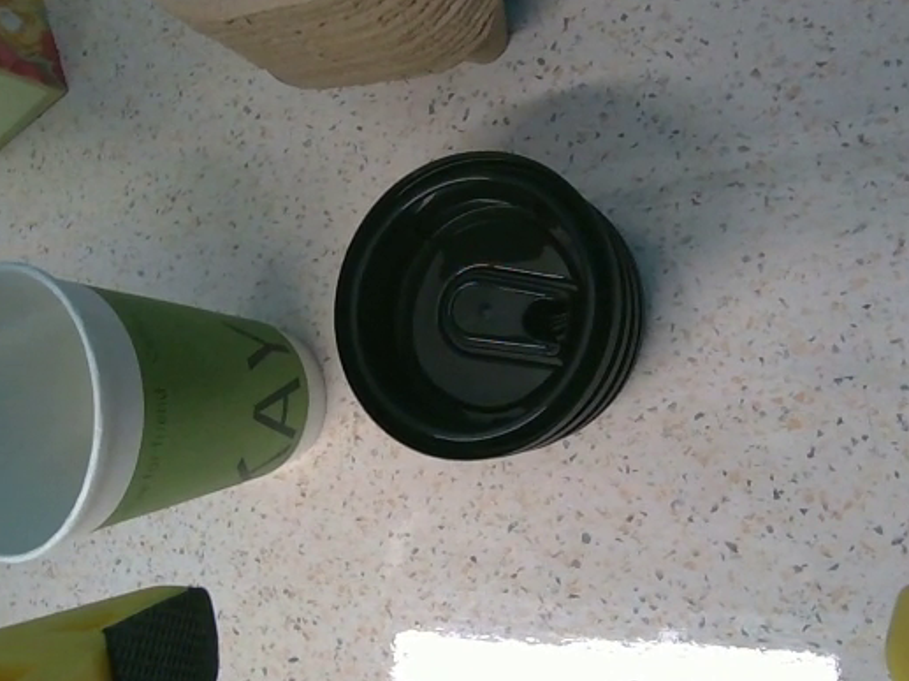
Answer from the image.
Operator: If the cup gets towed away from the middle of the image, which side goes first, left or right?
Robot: left
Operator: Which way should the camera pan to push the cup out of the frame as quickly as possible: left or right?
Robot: right
